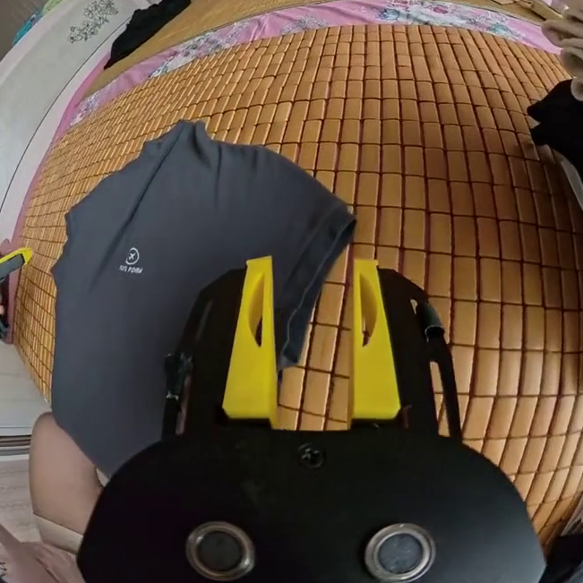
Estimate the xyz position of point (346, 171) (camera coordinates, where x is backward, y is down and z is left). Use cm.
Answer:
(-22.0, -11.5, -5.2)

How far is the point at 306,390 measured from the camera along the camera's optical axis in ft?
0.649

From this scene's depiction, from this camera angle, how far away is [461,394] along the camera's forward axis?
158 mm

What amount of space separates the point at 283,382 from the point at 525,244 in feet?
0.789

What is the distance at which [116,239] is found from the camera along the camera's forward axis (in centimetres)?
32.1

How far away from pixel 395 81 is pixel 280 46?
23.6cm

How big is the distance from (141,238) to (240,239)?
0.163 meters

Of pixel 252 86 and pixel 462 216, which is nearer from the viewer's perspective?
pixel 462 216

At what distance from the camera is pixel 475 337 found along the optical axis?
0.527 ft

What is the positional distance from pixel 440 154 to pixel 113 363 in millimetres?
442

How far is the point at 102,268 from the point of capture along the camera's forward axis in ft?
1.046

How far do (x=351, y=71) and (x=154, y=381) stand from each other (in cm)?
44.3

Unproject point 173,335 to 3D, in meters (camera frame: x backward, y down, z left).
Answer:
(-0.250, 0.048, 0.124)

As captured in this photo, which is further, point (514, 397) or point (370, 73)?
point (370, 73)

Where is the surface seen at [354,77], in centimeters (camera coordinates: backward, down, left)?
(-23.4, -26.6, -7.5)

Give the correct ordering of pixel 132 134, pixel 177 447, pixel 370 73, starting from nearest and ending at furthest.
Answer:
pixel 177 447 < pixel 370 73 < pixel 132 134

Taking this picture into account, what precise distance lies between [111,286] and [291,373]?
27.7 centimetres

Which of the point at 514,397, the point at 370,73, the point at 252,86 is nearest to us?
the point at 514,397

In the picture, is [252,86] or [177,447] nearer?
[177,447]

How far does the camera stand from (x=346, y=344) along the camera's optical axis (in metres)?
0.195

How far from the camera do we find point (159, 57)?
463 millimetres

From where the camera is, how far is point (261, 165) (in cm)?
24.6

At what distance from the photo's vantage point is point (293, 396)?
0.200m
